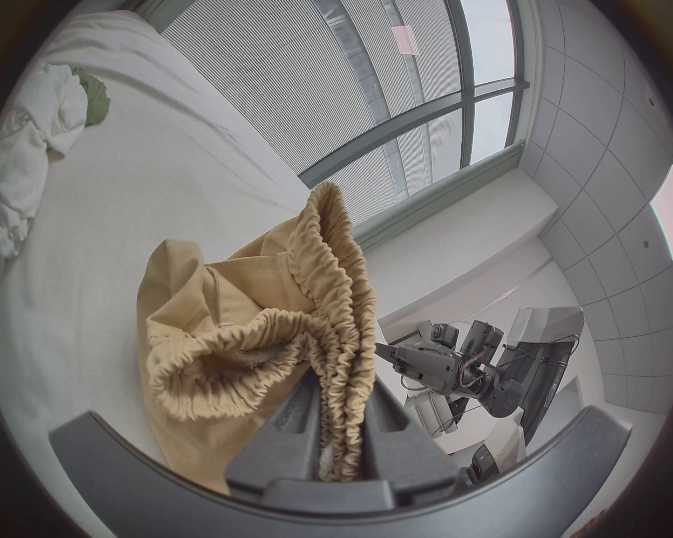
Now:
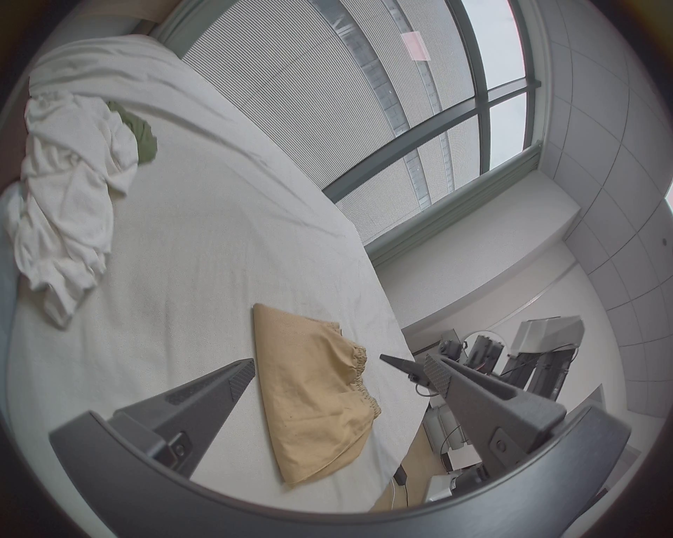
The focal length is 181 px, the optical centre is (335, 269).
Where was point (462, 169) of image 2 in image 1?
[441, 163]
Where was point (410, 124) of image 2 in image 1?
[392, 115]
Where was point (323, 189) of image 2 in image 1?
[298, 175]
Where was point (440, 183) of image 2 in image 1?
[418, 175]
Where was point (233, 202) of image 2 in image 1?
[187, 170]
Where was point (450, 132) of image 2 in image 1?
[432, 124]
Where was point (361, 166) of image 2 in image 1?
[338, 153]
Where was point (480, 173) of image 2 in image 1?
[459, 167]
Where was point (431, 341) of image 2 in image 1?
[407, 332]
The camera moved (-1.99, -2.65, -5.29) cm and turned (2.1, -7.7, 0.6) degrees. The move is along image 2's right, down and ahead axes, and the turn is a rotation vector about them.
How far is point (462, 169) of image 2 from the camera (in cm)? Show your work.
Same point in image 1: (441, 163)
Lens distortion: too large to triangulate
Depth ~ 141.2 cm
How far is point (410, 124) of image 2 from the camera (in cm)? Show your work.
Same point in image 1: (392, 115)
Lens distortion: too large to triangulate
Depth ~ 110.4 cm
